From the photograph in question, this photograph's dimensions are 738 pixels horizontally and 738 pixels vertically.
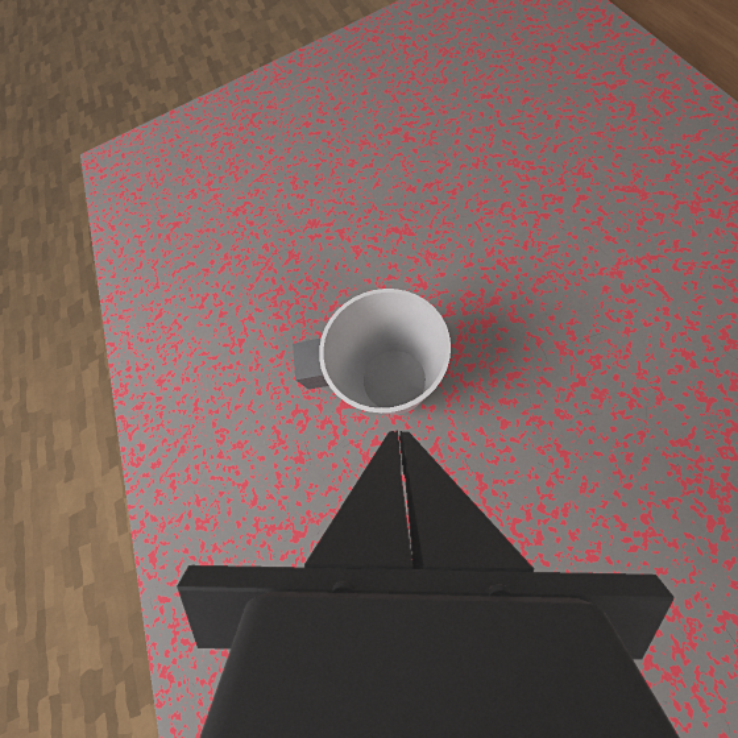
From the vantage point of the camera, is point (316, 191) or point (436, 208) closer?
point (436, 208)

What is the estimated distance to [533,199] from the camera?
0.34 m

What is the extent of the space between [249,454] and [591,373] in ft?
1.01

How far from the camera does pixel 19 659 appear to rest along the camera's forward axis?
104.4cm

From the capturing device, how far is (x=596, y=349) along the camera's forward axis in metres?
0.28

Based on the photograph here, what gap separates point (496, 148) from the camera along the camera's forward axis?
1.196ft

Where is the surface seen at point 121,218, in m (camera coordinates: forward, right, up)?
(0.428, -0.320, 0.195)

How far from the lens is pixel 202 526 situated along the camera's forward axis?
294mm

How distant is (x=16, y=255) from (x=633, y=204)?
238.8cm

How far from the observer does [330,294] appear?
34.4cm

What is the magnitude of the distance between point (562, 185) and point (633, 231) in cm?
8.2

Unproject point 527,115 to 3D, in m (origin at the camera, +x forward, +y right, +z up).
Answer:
(0.371, 0.178, 0.284)

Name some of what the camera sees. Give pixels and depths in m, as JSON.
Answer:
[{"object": "cube", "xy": [309, 364], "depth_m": 0.286}, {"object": "cup", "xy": [385, 351], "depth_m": 0.309}]

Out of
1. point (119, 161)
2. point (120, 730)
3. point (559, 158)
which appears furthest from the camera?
point (120, 730)

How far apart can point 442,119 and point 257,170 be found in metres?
0.23

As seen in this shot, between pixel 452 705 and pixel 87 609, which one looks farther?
pixel 87 609

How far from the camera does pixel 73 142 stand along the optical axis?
1.80 metres

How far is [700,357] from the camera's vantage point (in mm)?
269
